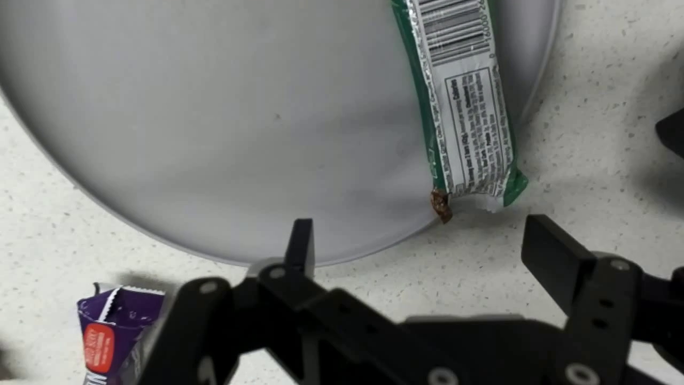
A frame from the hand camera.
1. The point at 28,281 and the point at 18,212: distance? (Unit: cm) Roughly is fine. Spell it out.
five centimetres
2. How far does the point at 18,212 lie from the point of view of this shot? (Unit: cm) Roughly is fine. Spell it out.
twenty-four centimetres
3. Work out how far the point at 20,131 is from the point at 22,222. (Unit: cm) Roughly is fine. Spell it out.
six centimetres
4. Compute the depth of the point at 22,222 in camera coordinates. (Unit: cm) Roughly is fine. Spell it out.
twenty-four centimetres
5. In this picture, how far from the camera is the point at 16,60? (Unit: cm) Roughly is fine. Spell it out.
nineteen centimetres
6. Of the point at 28,281 and the point at 20,131, which is a longer way from the camera?
the point at 28,281
7. What depth does the camera see the point at 193,155 at? (Unit: cm) Roughly is fine. Spell it out.
twenty-two centimetres
